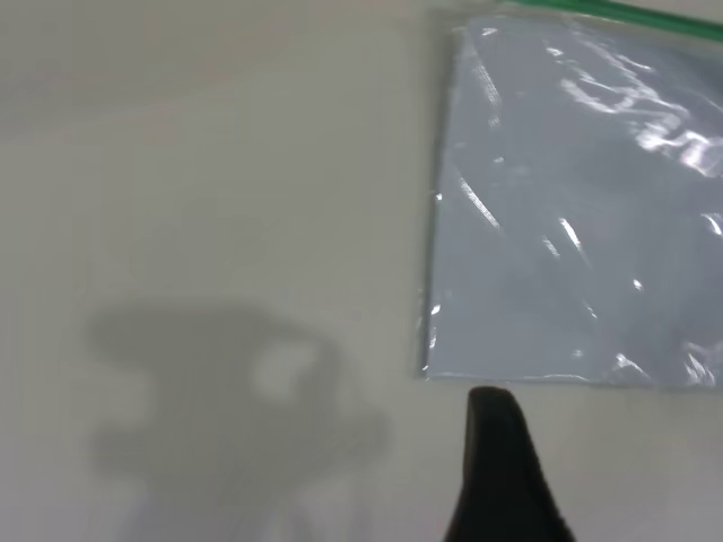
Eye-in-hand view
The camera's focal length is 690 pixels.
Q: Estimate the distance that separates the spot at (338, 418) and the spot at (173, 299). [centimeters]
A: 11.7
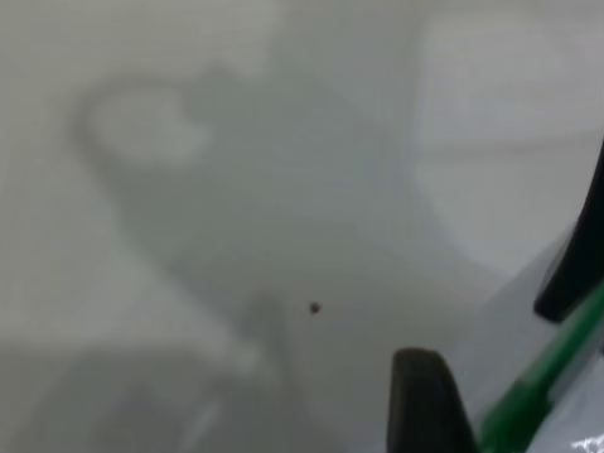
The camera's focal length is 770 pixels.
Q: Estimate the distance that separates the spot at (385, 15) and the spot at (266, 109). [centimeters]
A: 7.4
